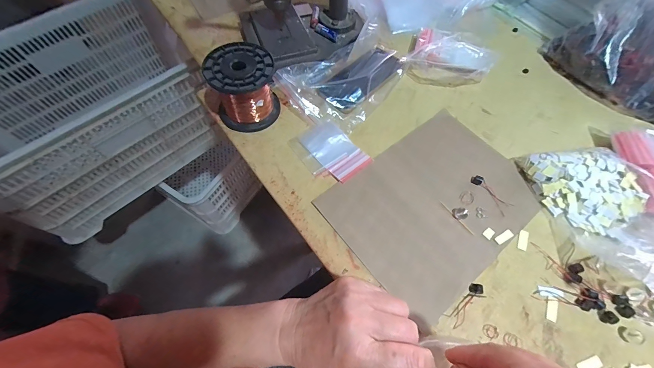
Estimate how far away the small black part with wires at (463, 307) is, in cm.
33.2
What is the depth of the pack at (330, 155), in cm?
42.8
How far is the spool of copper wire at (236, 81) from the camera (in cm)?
43.4
